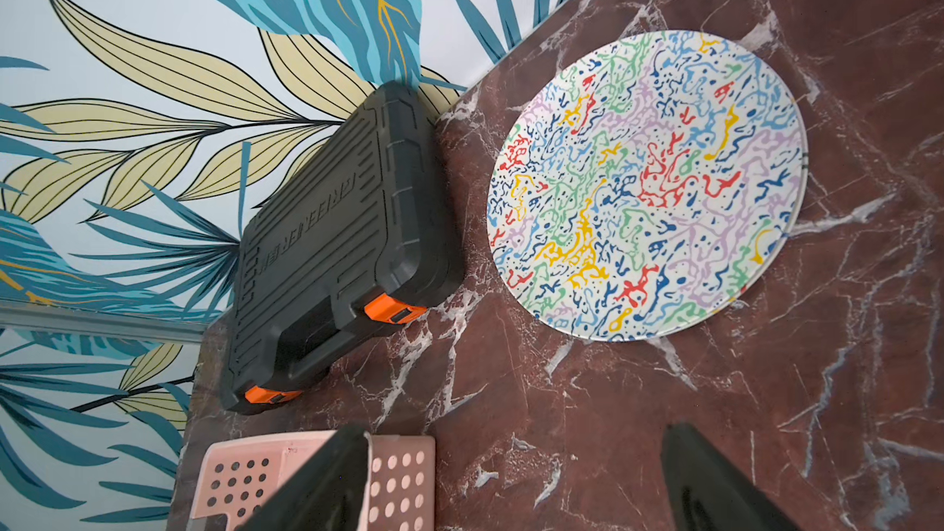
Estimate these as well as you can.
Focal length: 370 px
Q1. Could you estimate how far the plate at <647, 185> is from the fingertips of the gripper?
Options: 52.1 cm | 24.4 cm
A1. 24.4 cm

